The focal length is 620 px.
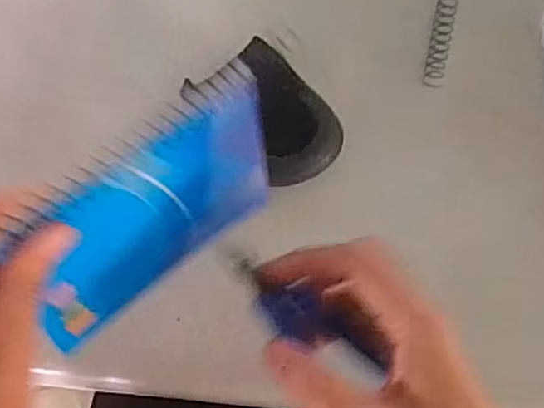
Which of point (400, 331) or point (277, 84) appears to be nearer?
point (400, 331)

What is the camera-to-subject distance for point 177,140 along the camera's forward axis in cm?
26.2

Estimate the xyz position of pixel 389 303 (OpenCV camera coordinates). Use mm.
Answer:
(50, 44, 267)

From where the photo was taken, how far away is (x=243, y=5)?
0.408m

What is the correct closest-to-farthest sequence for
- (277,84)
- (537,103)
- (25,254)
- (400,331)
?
(25,254) → (400,331) → (277,84) → (537,103)

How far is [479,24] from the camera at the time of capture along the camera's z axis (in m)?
0.410

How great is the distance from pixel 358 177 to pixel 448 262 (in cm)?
7.5

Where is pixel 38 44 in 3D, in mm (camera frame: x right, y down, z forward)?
(-143, -95, 390)

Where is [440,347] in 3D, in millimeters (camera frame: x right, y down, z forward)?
(70, 61, 256)

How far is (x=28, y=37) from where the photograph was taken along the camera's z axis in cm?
39.0

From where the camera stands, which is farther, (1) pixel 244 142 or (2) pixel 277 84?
(2) pixel 277 84

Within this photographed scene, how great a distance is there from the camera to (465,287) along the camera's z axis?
1.226ft

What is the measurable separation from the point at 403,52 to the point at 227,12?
0.368ft

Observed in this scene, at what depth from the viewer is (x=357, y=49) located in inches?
15.95

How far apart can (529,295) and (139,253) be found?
0.237 metres

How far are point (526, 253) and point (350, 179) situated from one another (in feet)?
0.378

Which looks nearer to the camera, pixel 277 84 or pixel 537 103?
pixel 277 84

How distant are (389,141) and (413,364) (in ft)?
0.546

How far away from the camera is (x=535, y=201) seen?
15.15 inches

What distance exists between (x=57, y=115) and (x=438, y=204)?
0.234 metres

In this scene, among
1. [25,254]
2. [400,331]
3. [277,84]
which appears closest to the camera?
[25,254]

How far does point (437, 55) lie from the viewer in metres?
0.404

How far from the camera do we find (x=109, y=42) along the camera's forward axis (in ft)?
1.287
